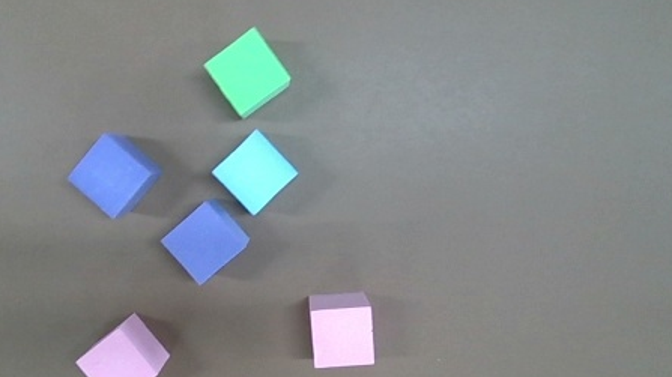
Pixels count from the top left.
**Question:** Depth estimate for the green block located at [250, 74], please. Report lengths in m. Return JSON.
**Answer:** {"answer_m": 0.551}

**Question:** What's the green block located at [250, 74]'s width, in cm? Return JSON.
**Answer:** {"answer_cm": 5.9}

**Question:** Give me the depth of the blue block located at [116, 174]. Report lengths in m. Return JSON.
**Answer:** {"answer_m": 0.569}

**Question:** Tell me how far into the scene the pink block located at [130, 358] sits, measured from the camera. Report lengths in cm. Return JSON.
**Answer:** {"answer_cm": 58.7}

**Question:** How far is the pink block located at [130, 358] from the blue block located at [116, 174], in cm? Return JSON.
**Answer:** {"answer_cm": 18.5}

